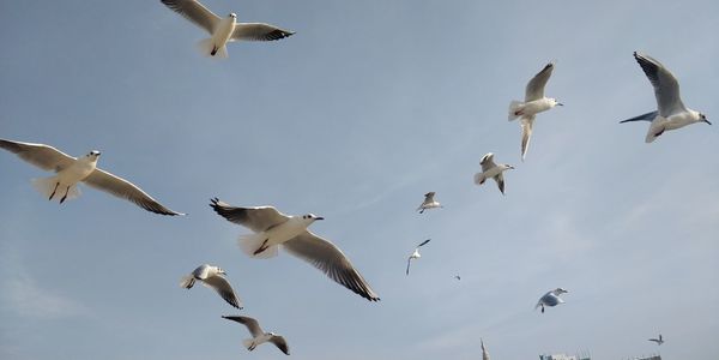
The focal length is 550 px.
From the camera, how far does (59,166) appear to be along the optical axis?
30.7 ft

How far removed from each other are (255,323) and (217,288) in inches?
49.4

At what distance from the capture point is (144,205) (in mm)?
10203

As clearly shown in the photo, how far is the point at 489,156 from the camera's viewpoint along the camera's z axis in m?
14.9

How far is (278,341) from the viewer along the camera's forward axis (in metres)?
13.4

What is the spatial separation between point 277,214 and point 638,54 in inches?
322

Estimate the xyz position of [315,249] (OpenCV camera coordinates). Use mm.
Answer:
(-632, 996, 8000)

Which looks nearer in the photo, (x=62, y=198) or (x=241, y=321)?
(x=62, y=198)

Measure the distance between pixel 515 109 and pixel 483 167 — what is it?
2403mm

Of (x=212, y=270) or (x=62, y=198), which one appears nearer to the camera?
(x=62, y=198)

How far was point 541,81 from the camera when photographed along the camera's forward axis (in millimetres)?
12883

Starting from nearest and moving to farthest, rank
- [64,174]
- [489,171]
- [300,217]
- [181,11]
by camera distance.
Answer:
1. [300,217]
2. [64,174]
3. [181,11]
4. [489,171]

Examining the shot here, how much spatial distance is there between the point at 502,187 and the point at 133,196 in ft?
32.8

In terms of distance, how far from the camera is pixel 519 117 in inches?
524

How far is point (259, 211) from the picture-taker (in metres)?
7.16

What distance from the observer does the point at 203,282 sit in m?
12.5

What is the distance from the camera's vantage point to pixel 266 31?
484 inches

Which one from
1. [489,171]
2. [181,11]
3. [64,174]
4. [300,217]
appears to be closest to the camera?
[300,217]

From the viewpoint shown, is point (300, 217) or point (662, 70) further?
point (662, 70)

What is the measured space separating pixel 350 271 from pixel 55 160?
536cm

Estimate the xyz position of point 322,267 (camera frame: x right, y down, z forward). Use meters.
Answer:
(-0.53, 1.27, 8.09)

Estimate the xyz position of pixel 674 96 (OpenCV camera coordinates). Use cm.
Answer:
(629, -167, 1107)

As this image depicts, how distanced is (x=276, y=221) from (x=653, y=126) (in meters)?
8.04
